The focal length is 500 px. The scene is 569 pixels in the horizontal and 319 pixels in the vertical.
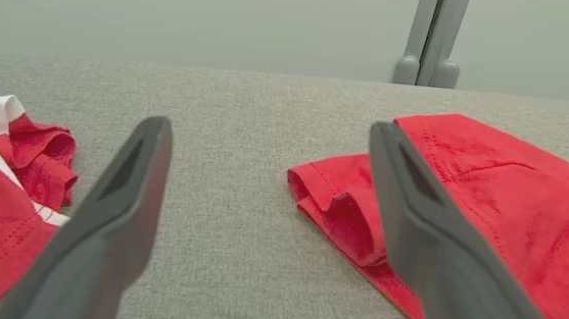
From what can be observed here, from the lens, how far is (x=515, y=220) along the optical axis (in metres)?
0.242

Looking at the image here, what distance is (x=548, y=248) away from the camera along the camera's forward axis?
0.815 ft

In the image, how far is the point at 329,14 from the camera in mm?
785

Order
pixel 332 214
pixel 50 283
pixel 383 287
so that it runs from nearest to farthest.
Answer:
1. pixel 50 283
2. pixel 383 287
3. pixel 332 214

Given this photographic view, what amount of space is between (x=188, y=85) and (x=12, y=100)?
0.173m

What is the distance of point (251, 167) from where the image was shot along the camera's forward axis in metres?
0.324

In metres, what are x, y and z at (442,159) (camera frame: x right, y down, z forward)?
(0.085, -0.001, 0.277)

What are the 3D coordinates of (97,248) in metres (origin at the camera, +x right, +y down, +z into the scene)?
(-0.028, 0.013, 0.075)

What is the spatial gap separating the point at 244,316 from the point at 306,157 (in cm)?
13.1

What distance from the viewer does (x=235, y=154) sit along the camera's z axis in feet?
1.091

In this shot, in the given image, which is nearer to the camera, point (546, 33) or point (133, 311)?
point (133, 311)

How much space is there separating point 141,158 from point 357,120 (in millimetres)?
315

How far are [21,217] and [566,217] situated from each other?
0.265 m

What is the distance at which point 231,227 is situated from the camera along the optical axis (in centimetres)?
27.9

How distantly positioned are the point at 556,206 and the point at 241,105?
22.3cm

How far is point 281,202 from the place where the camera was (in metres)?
0.300

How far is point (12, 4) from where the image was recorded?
0.735m

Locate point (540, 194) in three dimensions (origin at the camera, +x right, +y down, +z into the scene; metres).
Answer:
(0.129, 0.017, 0.261)

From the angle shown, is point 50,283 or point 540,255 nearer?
point 50,283

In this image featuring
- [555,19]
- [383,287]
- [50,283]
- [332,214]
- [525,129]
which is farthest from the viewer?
[555,19]

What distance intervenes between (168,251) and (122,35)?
2.004ft

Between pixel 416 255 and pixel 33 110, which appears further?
pixel 33 110

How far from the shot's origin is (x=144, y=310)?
23.3cm
